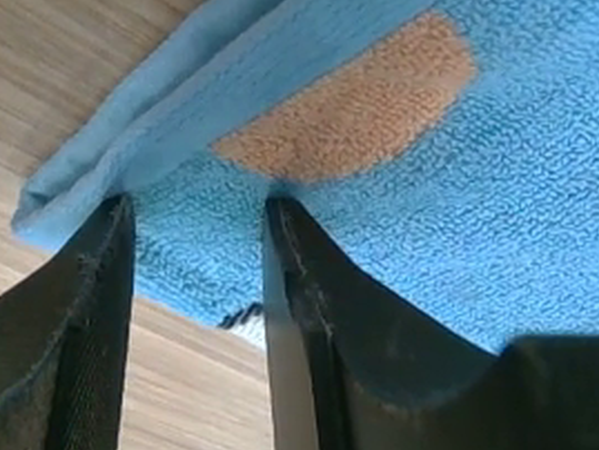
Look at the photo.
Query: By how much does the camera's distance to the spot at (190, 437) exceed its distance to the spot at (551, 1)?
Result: Around 9.4cm.
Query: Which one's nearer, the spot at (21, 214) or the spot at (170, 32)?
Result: The spot at (170, 32).
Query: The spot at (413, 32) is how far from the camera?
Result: Around 12.2cm.
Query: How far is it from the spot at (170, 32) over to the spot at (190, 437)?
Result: Around 11.6cm.
